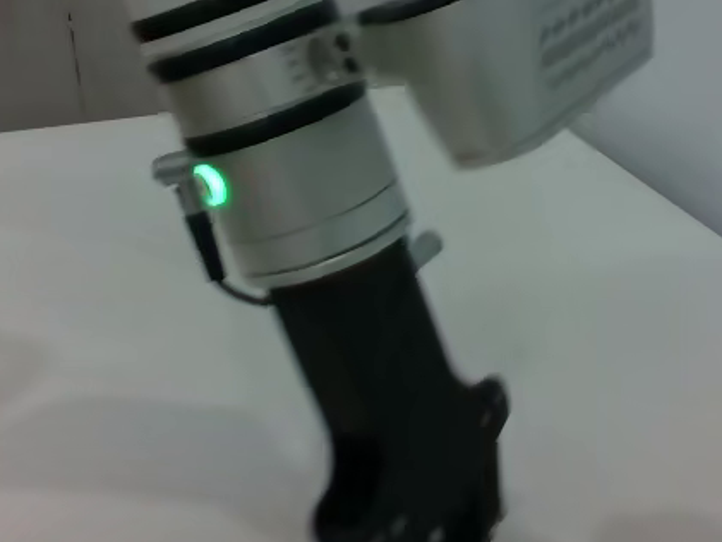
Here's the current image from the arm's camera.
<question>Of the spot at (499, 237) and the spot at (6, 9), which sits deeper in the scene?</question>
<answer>spot at (6, 9)</answer>
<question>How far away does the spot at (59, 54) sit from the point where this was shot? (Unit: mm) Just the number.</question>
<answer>1459</answer>
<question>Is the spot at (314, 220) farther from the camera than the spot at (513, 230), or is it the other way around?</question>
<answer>spot at (513, 230)</answer>
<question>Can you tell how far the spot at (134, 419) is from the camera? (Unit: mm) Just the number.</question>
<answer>464</answer>
